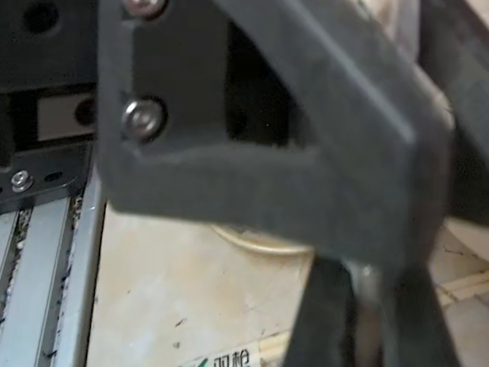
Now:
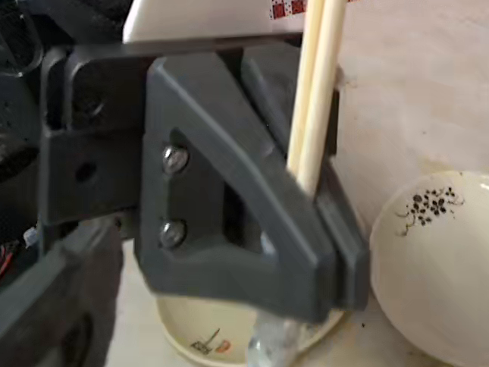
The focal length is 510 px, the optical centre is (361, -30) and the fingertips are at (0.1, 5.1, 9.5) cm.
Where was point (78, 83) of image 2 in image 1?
out of view
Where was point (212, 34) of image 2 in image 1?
out of view
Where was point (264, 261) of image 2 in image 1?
[294, 156]
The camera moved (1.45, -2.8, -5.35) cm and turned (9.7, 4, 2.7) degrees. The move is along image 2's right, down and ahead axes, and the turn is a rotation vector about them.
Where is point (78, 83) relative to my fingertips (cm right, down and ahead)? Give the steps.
In image 1: out of view, so can't triangulate
Estimated depth: about 14.7 cm
Right of the camera: about -8.2 cm
Down from the camera: about 3.1 cm
From the fingertips = (right, down, depth) - fingertips = (-8.2, 3.1, 14.7) - (0.1, 5.1, 9.5) = (-8.3, -2.0, 5.2) cm
Between the fingers? no
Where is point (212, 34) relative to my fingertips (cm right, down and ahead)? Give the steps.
In image 1: out of view, so can't triangulate
Estimated depth: about 19.1 cm
Right of the camera = (x - centre x) * depth / focal length = (212 - 361) * 19.1 / 510 = -5.6 cm
Down from the camera = (y - centre y) * depth / focal length = (34 - (-30)) * 19.1 / 510 = 2.4 cm
From the fingertips = (right, down, depth) - fingertips = (-5.6, 2.4, 19.1) - (0.1, 5.1, 9.5) = (-5.7, -2.7, 9.6) cm
Between the fingers? no
